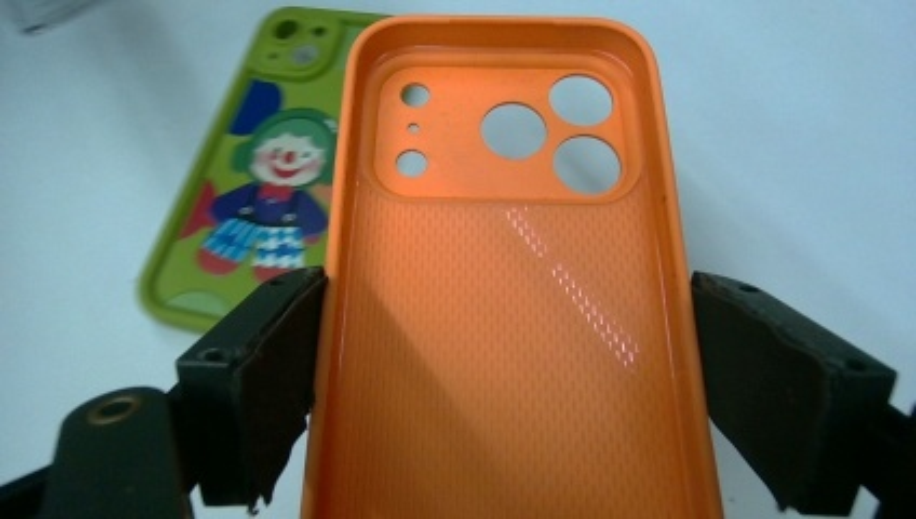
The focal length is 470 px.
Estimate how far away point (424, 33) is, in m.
0.105
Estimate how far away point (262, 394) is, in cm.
6.3
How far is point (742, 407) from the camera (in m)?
0.073
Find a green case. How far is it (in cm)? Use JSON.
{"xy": [247, 225], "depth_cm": 17.8}
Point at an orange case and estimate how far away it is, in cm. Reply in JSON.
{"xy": [510, 405], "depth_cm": 8.4}
